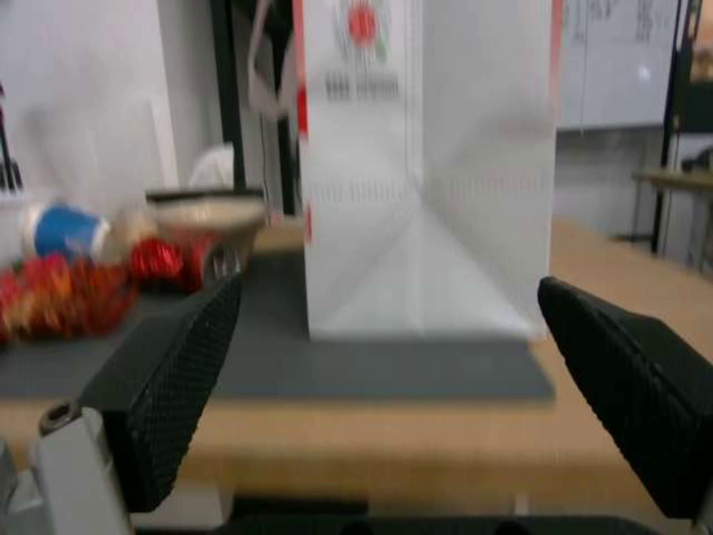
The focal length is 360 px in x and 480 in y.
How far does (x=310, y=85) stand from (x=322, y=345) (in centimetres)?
15.1

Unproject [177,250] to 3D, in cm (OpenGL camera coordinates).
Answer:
(-21.2, 1.7, -41.9)

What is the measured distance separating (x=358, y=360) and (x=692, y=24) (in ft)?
9.962

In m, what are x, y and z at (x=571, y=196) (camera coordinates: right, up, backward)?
(1.652, 0.426, -2.784)

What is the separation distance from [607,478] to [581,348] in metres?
0.124

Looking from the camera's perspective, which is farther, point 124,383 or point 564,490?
point 564,490

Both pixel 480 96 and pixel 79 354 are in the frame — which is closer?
pixel 480 96

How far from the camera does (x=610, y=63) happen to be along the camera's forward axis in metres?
2.288

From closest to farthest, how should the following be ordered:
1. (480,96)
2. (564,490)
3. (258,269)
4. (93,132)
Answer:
(564,490) → (480,96) → (258,269) → (93,132)

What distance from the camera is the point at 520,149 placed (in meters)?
0.253

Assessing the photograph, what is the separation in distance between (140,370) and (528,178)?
253 mm

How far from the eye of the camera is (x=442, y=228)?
27.7cm

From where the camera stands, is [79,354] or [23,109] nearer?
[79,354]

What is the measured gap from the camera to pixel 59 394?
0.261 m

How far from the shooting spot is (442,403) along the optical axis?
220mm

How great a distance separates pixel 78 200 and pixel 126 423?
3.462ft

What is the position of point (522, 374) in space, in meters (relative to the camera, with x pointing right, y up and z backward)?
(0.111, -0.053, -0.243)

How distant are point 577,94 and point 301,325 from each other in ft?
8.729

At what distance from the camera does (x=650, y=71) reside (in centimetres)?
227.3

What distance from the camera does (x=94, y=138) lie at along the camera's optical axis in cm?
84.8

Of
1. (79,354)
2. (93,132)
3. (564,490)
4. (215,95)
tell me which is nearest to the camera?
(564,490)

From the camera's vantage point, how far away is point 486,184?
0.263m

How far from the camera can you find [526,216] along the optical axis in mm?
260
